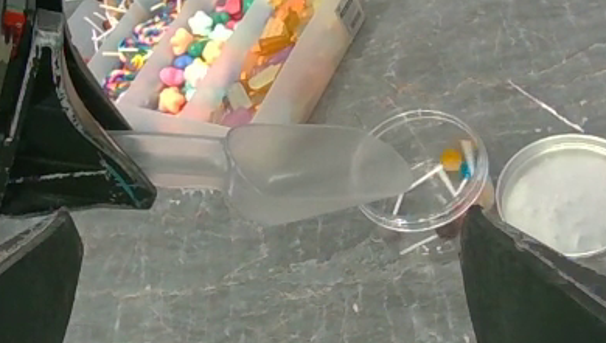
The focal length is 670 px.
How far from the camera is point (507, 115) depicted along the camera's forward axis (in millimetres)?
470

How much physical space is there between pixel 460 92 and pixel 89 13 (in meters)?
0.395

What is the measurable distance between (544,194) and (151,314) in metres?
0.286

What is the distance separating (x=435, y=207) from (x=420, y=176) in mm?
25

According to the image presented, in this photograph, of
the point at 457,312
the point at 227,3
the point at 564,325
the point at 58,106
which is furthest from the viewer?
the point at 227,3

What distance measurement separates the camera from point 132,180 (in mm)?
326

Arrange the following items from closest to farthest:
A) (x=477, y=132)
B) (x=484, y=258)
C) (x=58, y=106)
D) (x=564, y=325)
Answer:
(x=564, y=325) < (x=484, y=258) < (x=58, y=106) < (x=477, y=132)

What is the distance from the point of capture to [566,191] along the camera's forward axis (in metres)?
0.422

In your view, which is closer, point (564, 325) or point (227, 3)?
point (564, 325)

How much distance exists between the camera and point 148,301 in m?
0.501

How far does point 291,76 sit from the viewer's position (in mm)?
507

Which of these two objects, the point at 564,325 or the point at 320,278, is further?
the point at 320,278

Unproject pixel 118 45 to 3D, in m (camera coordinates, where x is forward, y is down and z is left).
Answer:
(0.631, -0.120, 0.176)

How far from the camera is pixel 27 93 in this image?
259mm

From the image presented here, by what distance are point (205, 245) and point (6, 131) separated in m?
0.254

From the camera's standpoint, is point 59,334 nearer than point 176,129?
Yes

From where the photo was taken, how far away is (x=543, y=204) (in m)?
0.423

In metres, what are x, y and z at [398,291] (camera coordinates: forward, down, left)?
(0.430, 0.075, -0.060)

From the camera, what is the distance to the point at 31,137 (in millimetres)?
285

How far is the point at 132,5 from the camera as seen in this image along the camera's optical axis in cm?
64.1

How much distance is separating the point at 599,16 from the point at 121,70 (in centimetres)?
40.6

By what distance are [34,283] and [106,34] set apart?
58.9cm

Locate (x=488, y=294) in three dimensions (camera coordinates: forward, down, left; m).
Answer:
(0.131, 0.023, -0.035)
